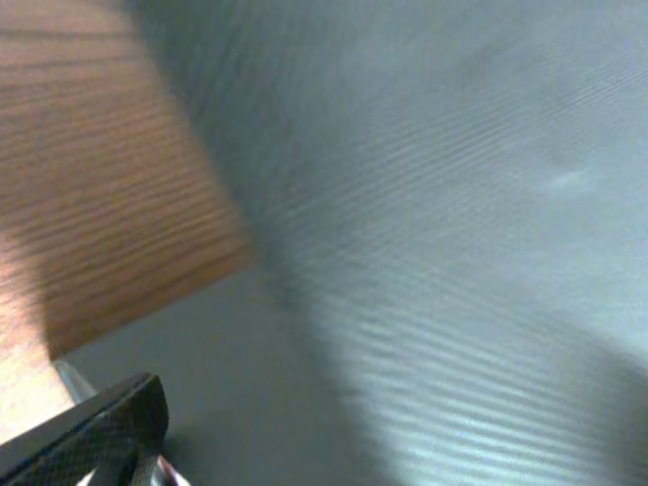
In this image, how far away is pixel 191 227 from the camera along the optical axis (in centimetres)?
28.7

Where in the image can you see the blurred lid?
(497,203)

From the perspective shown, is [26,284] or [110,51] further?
[110,51]

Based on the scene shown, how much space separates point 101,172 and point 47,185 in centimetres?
2.8

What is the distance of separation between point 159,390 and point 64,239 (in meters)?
0.183

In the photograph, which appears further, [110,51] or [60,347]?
[110,51]

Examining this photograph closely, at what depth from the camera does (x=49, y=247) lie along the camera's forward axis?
243 millimetres

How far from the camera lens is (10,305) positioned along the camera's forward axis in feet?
0.753

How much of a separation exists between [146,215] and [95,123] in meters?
0.059

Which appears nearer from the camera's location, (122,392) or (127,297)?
(122,392)

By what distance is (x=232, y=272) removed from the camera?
0.287m

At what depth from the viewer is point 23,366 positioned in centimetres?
22.8

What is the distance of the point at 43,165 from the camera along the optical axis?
0.249 metres

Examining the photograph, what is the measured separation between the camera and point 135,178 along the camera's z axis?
0.897ft

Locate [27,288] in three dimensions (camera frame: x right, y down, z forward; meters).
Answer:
(-0.149, 0.023, 0.234)

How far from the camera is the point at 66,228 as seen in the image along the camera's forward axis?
9.80 inches

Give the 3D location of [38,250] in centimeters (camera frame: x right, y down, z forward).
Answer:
(-14.7, 0.4, 24.0)

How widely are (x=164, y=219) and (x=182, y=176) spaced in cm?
3.1
